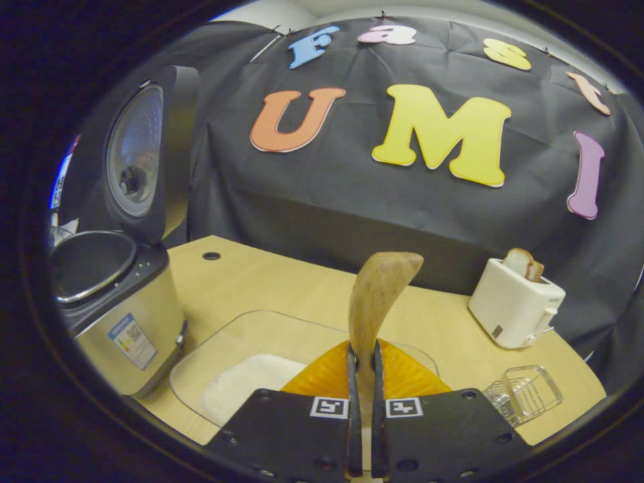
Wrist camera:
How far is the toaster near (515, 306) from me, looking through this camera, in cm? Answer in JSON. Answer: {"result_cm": 26.6}
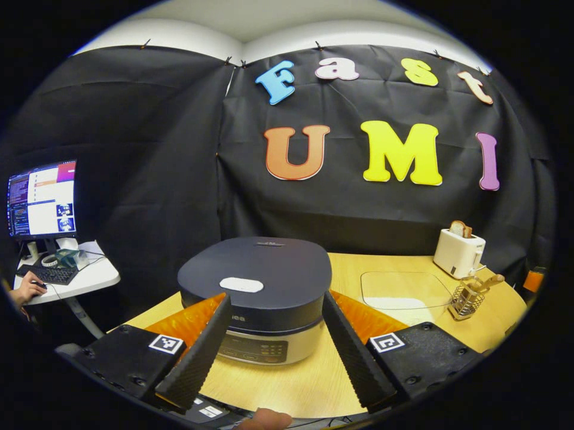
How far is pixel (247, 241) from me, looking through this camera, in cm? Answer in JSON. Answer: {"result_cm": 33.7}
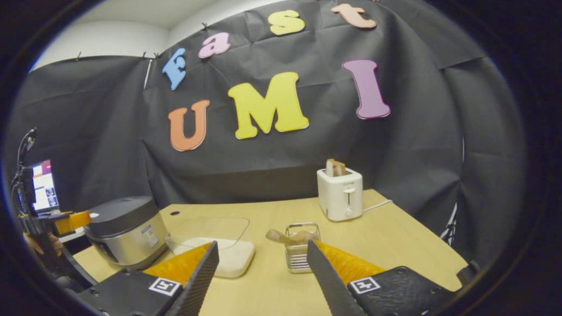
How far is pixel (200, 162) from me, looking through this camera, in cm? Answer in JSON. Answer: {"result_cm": 91.1}
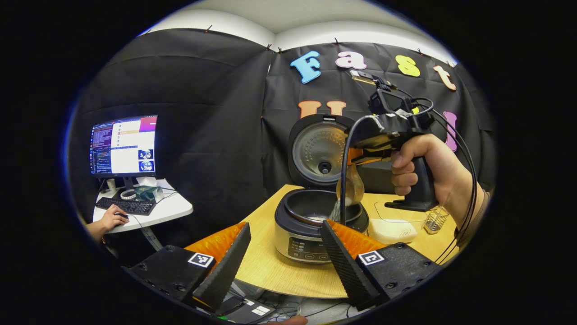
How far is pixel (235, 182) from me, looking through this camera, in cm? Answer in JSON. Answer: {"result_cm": 88.2}
